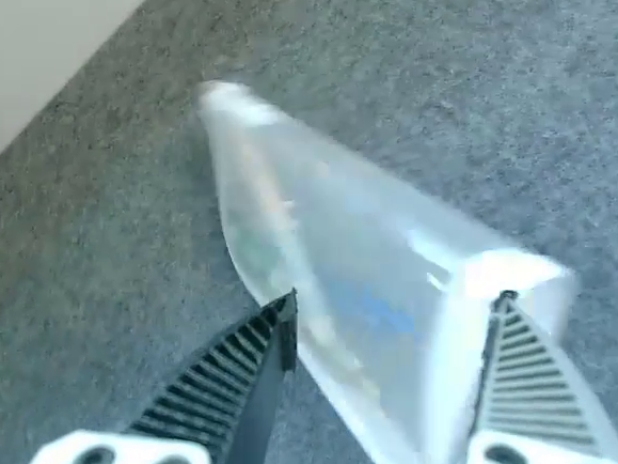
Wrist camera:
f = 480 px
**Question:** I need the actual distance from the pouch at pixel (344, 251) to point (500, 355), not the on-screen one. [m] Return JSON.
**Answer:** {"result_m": 0.203}

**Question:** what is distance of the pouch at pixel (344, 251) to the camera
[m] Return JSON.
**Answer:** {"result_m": 0.302}

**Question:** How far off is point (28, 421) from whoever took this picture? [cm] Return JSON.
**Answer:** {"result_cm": 38.6}

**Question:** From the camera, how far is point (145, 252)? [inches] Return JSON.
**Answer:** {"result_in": 14.7}

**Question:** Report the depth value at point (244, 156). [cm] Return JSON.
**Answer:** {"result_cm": 32.7}

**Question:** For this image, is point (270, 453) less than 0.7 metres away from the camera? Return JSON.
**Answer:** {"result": true}

